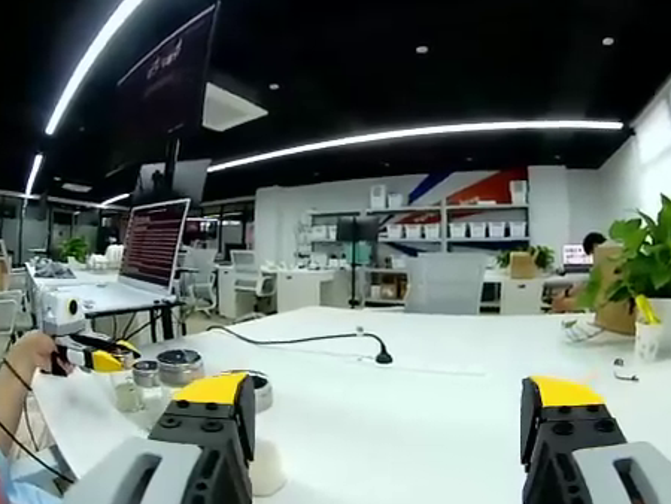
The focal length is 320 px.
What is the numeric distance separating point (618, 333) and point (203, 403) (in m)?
0.972

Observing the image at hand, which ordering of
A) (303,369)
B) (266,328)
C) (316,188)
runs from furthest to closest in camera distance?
(316,188), (266,328), (303,369)

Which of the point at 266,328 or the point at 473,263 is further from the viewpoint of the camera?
the point at 473,263

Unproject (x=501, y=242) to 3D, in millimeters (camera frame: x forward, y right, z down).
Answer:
(4652, 2731, -144)

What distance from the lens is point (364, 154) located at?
16.601 ft

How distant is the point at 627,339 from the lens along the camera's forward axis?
1.700 ft

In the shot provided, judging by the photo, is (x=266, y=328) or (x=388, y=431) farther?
(x=266, y=328)

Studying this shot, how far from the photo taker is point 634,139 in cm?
248.6

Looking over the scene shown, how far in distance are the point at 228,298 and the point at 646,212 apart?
5.702 meters

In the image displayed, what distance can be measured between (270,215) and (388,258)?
2371 millimetres

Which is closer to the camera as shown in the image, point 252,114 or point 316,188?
point 252,114

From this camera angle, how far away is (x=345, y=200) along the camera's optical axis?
5.800m

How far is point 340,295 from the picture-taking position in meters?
4.556

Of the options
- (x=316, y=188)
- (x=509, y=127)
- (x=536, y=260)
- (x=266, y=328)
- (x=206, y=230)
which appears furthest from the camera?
(x=316, y=188)

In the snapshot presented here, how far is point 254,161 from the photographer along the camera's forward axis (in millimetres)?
5144

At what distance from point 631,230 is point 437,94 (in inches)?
116.44

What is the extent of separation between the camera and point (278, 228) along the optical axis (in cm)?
593.3

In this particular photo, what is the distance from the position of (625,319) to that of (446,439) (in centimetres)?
69.3

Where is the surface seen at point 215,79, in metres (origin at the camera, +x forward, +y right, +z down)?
(2.559, -1.240, -1.625)

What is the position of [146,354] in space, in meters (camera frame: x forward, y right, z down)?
(0.603, -0.446, 0.235)

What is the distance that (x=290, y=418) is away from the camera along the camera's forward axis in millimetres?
403

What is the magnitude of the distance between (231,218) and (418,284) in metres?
4.960

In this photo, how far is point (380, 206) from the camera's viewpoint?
18.274 ft
